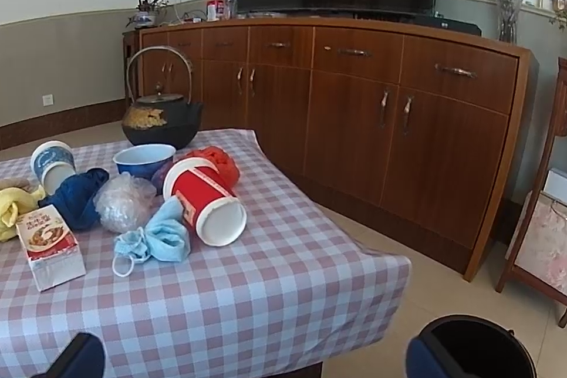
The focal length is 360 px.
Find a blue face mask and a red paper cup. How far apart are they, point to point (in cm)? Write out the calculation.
Blue face mask: pixel (162, 239), depth: about 33.1 cm
Red paper cup: pixel (214, 213), depth: about 33.4 cm
Gap across the image: about 5.5 cm
Depth gap = 33.4 - 33.1 = 0.3 cm
Straight-line distance = sqrt(gap across the image^2 + depth gap^2) = sqrt(5.5^2 + 0.3^2) = 5.5 cm
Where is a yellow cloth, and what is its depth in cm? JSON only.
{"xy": [12, 202], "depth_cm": 33.2}
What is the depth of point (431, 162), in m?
1.041
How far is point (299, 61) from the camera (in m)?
1.299
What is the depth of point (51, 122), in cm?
244.3
